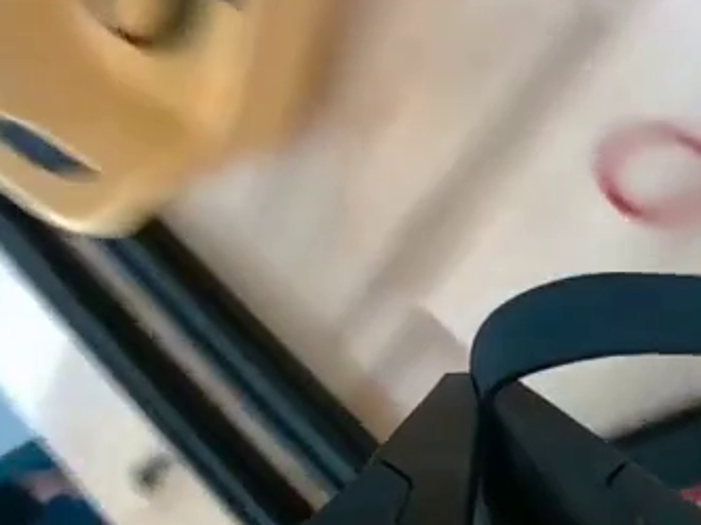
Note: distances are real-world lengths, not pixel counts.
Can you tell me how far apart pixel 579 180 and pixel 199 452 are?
7.25 inches

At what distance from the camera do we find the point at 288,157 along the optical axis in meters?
0.241

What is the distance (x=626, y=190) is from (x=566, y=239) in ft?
0.071

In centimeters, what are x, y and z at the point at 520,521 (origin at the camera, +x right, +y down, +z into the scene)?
(1.7, 2.6, 6.8)

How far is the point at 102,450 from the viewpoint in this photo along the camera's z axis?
340 millimetres

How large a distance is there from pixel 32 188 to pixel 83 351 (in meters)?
0.128

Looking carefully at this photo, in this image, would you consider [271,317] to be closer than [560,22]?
No

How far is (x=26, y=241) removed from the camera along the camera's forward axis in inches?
12.00

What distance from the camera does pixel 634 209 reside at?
7.05 inches

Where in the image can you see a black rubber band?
(642, 313)

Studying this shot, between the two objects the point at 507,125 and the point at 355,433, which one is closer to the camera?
the point at 507,125

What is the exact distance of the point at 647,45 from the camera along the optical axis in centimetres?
16.7

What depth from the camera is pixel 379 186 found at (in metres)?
0.223

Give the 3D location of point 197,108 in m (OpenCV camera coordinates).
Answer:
(-0.053, -0.054, 0.246)

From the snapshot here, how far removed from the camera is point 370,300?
0.236m

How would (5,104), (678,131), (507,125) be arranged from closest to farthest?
1. (678,131)
2. (507,125)
3. (5,104)

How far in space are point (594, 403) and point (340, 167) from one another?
11.0 cm

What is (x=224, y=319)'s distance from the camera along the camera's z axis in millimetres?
265
